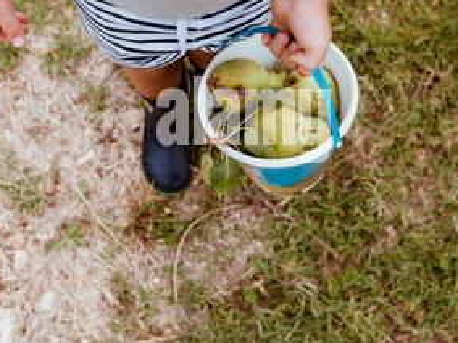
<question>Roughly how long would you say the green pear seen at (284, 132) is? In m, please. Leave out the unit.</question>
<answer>0.093</answer>
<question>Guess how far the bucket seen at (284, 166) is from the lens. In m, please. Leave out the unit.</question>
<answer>1.117</answer>
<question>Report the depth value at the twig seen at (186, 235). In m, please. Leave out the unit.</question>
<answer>1.419</answer>
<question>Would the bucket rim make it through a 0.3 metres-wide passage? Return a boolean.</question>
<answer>True</answer>
